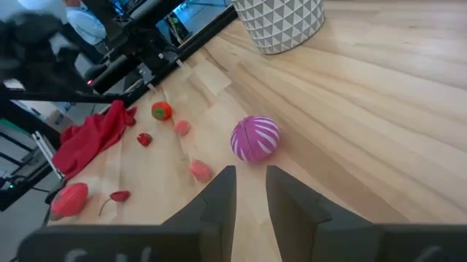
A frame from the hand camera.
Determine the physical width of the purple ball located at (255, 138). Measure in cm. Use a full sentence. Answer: In reality, the purple ball located at (255, 138) is 5.2 cm wide.
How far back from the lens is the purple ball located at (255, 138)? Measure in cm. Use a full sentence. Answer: Seen from the camera, the purple ball located at (255, 138) lies at a depth of 24.5 cm.
